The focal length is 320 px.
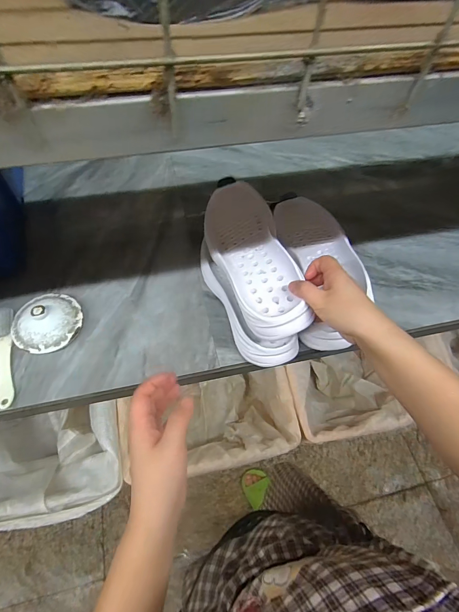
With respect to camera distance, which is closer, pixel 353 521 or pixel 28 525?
pixel 353 521

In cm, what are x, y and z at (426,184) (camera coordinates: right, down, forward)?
(44.8, -27.7, 75.1)

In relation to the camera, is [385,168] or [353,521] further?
[385,168]

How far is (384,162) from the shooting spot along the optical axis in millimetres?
783

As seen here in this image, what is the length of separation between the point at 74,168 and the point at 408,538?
159.0 cm

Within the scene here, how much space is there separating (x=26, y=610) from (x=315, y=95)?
1.575 metres

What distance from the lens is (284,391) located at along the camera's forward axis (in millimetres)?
895

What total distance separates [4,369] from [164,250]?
0.318 metres

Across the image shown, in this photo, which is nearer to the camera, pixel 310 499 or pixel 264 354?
pixel 264 354

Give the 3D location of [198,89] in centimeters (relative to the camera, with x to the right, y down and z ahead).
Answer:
(-1.6, -10.8, 16.2)

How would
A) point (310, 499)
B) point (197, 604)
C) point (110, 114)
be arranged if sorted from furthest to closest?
point (310, 499) → point (197, 604) → point (110, 114)

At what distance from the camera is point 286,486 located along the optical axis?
674 millimetres

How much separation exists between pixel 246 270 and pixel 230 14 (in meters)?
0.303

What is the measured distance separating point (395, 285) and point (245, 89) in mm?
519

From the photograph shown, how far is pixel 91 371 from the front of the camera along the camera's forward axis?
47.9cm

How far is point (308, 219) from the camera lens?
591 mm

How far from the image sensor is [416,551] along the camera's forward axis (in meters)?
1.167

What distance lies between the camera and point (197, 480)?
1.223 meters

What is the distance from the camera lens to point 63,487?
79.7cm

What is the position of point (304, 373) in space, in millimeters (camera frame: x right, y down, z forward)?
(210, 190, 915)

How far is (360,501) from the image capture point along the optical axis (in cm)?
122.4

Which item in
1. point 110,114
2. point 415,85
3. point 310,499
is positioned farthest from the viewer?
point 310,499

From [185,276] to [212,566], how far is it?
0.428m
